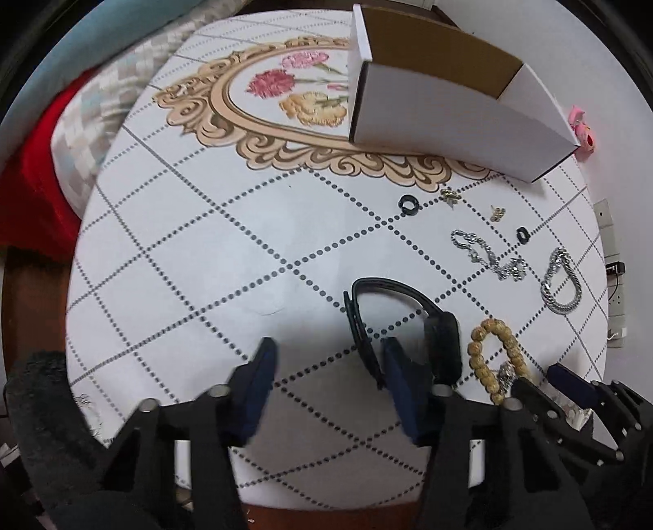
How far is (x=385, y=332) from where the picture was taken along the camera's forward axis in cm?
13.7

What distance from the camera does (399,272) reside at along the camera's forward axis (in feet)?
0.469

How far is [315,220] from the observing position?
14.6cm

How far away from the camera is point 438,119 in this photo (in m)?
0.124

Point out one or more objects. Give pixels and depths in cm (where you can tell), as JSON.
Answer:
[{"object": "open white cardboard box", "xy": [445, 110], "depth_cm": 11.5}, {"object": "black watch", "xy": [392, 310], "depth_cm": 13.9}, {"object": "wooden bead bracelet", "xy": [494, 359]}]

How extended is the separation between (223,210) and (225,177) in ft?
0.083

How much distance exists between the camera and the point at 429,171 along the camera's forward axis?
157mm

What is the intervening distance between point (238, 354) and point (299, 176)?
4.50 inches

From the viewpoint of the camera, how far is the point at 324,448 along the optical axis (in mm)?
123

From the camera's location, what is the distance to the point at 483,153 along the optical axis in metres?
0.147

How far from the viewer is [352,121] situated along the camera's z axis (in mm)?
138

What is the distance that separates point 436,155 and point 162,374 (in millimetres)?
244

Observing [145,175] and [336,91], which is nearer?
[145,175]

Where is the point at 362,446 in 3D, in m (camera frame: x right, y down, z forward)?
(0.020, 0.102, 0.124)

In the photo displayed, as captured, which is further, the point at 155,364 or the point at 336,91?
the point at 336,91

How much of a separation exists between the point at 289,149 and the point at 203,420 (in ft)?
0.528

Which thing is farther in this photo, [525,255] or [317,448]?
[525,255]

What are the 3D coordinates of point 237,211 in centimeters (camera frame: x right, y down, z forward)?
(-5.7, -4.1, 14.4)
